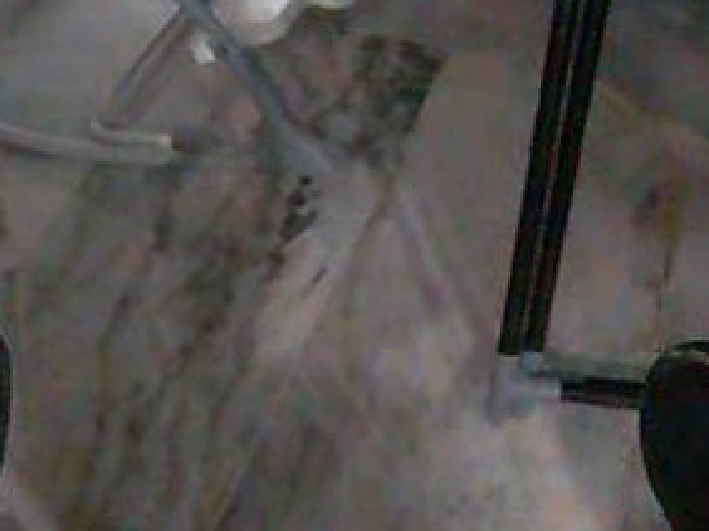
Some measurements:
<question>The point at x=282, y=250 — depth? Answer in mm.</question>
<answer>992</answer>
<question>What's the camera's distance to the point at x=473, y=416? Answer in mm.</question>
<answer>876</answer>
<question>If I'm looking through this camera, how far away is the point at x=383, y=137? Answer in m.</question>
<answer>1.111</answer>
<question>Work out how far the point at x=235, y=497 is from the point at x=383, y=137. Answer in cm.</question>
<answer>45.6</answer>
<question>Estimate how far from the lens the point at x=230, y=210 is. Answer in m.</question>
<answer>1.025</answer>
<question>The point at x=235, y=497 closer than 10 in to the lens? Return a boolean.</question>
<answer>False</answer>
